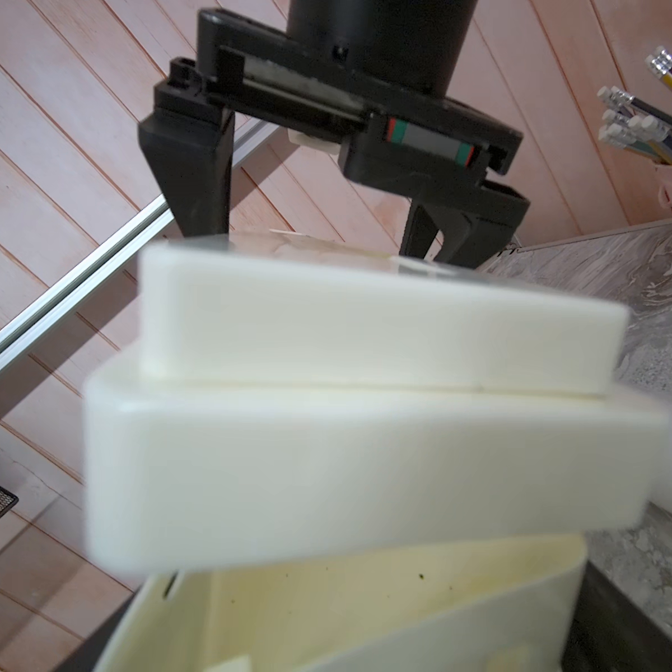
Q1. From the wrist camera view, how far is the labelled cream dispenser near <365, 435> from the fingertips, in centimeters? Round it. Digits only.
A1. 6

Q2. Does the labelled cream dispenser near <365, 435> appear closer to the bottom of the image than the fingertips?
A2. no

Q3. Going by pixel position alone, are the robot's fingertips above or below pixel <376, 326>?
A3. below

